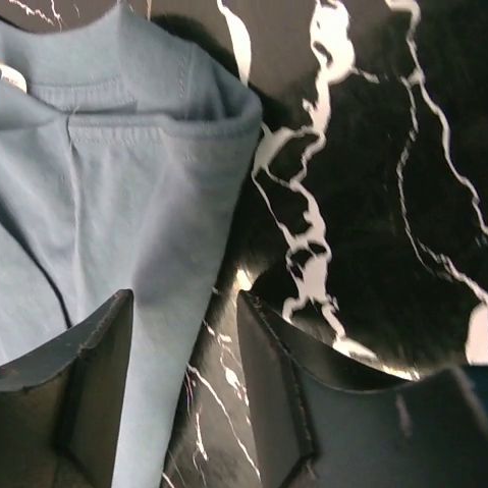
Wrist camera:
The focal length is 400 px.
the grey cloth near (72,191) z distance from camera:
18.3 cm.
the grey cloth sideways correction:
Left 5.1 cm.
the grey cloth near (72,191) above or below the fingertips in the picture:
Above.
